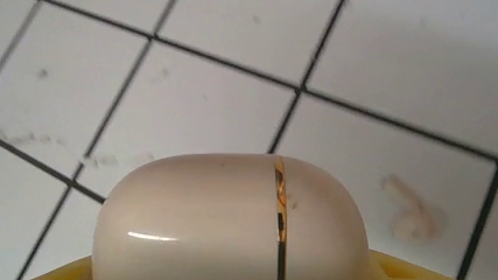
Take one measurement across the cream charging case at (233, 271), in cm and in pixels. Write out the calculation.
Actual size ≈ 4.3 cm
Opposite edges: (92, 271), (367, 271)
Size in pixels = 367 − 92 = 275 px
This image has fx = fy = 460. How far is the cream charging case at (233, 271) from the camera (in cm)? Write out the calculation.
Depth = focal length × actual size ÷ size in pixels = 460 × 4.3 ÷ 275 = 7.2 cm
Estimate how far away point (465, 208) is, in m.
0.204
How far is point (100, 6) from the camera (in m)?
0.307
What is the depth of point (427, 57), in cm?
23.2
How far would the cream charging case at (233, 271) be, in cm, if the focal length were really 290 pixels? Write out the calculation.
Depth = focal length × actual size ÷ size in pixels = 290 × 4.3 ÷ 275 = 4.5 cm
